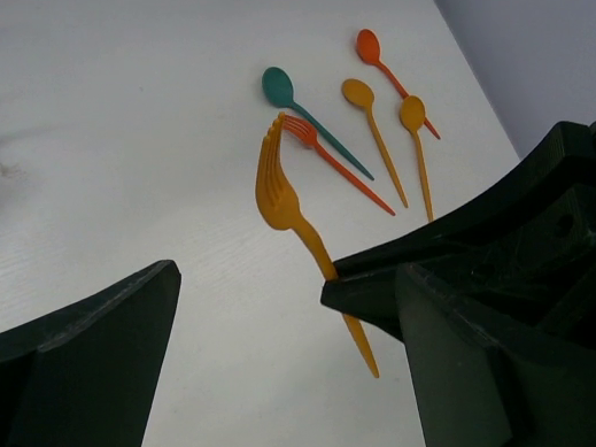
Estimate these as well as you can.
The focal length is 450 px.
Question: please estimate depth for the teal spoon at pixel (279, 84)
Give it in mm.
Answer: approx. 499 millimeters

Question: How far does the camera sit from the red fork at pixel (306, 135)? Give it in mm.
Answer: approx. 498 millimeters

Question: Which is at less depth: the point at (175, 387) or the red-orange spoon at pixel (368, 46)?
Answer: the point at (175, 387)

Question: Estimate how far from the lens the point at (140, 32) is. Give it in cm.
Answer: approx. 45.5 centimeters

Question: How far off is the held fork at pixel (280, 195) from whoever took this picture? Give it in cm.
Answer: approx. 17.3 centimeters

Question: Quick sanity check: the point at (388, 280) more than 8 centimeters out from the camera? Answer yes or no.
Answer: yes

